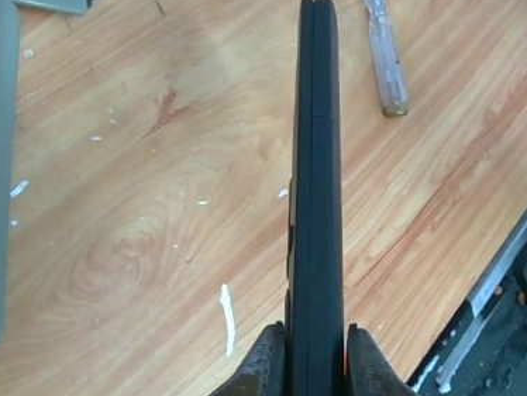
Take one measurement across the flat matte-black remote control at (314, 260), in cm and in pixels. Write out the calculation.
True size ~ 1.2 cm
Opposite edges: (287, 261), (341, 260)
Apparent size = sqrt((341 - 287)**2 + (261 - 260)**2) = 54 px
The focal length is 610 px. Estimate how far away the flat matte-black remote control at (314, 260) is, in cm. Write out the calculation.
Distance from the camera = focal length * true size / apparent size = 610 * 1.2 / 54 = 13.6 cm
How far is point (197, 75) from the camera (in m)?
0.285
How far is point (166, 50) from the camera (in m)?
0.276
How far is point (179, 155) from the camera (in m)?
0.278
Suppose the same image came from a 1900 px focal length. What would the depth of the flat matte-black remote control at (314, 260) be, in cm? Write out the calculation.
Distance from the camera = focal length * true size / apparent size = 1900 * 1.2 / 54 = 42.2 cm
